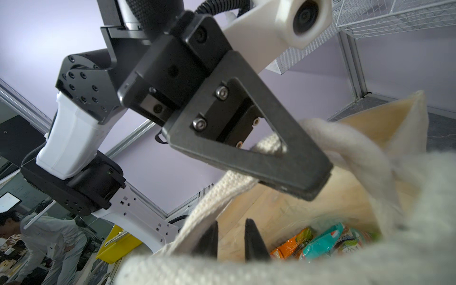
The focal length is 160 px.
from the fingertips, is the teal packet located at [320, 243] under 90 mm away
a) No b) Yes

a)

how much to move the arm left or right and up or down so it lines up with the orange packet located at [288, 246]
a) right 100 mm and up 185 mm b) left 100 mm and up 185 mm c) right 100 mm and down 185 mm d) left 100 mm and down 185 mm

c)

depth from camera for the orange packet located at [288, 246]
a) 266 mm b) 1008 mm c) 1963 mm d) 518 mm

a)

